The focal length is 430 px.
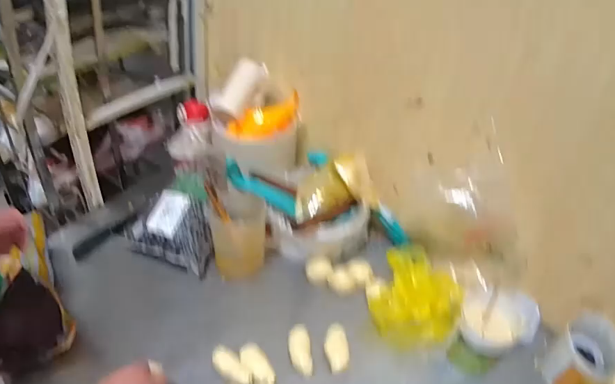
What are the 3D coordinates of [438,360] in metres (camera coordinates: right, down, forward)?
(0.239, 0.299, 0.707)

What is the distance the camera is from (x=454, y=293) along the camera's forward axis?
2.481ft

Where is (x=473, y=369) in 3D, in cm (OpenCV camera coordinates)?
(30.6, 31.6, 69.5)

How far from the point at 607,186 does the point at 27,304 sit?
1095mm

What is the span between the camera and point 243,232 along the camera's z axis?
2.691 ft

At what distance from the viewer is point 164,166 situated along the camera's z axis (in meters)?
1.121

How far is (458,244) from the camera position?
817 millimetres

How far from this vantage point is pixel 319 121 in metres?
0.981

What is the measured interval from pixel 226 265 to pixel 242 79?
410 mm

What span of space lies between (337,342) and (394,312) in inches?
4.50

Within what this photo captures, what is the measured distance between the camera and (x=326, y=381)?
2.198 ft

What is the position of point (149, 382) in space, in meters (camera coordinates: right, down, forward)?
(-0.232, 0.265, 0.545)

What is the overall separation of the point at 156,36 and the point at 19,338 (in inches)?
29.95

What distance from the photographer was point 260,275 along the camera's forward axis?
0.846 m

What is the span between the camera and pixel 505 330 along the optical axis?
70.0 cm

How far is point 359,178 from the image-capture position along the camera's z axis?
2.913 ft

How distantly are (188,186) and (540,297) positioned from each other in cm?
77.2

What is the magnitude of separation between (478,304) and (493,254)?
0.337 ft
